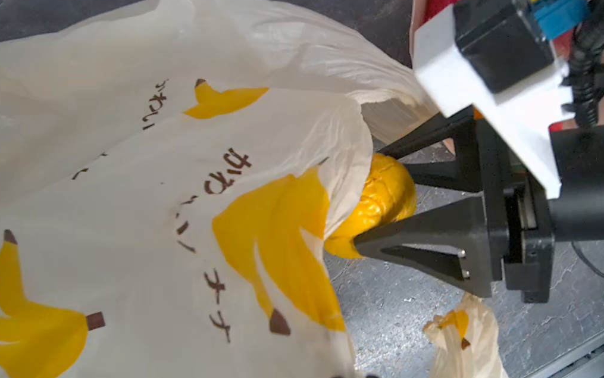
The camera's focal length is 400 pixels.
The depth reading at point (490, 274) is 7.4 inches.
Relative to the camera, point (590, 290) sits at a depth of 16.7 inches.
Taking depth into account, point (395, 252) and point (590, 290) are 13.7 inches apart.
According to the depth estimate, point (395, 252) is 8.9 inches from the camera.
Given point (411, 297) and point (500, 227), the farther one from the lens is point (411, 297).
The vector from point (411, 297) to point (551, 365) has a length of 7.3 inches.
